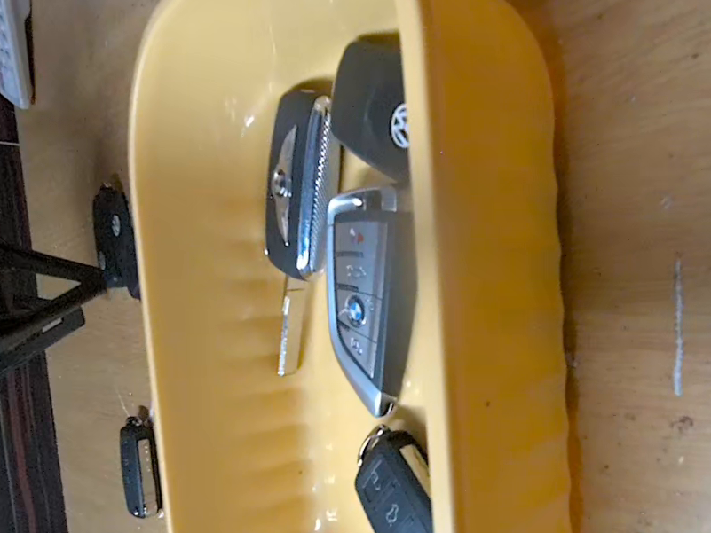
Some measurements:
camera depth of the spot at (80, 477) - 627mm
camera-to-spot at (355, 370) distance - 219mm
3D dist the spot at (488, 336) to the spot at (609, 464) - 60mm
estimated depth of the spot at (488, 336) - 128mm
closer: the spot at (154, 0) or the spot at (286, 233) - The spot at (286, 233)
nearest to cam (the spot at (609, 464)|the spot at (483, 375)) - The spot at (483, 375)
